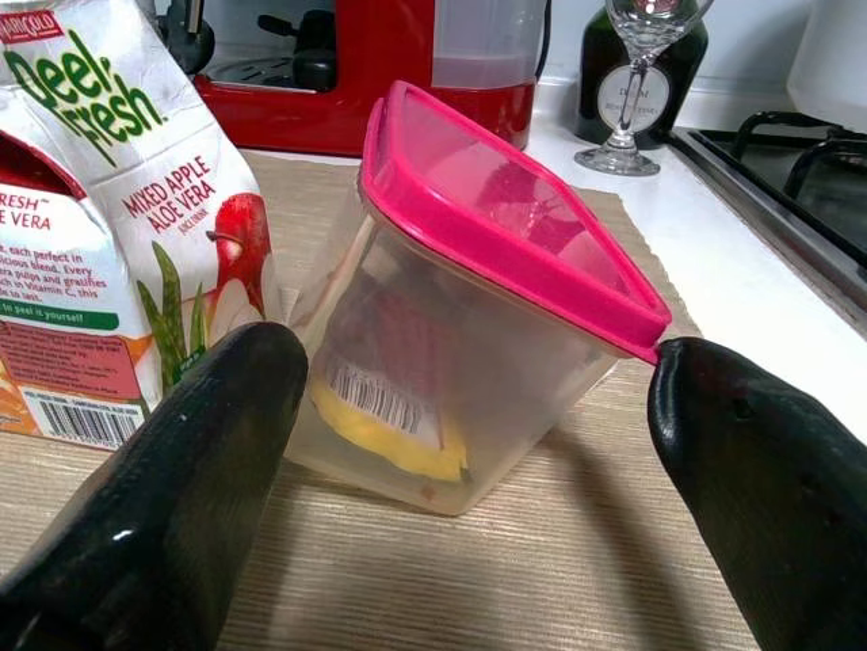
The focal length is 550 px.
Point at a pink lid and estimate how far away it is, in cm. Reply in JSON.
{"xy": [508, 247], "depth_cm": 8.3}
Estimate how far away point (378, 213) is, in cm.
8.3
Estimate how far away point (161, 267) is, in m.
0.113
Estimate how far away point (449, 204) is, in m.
0.080
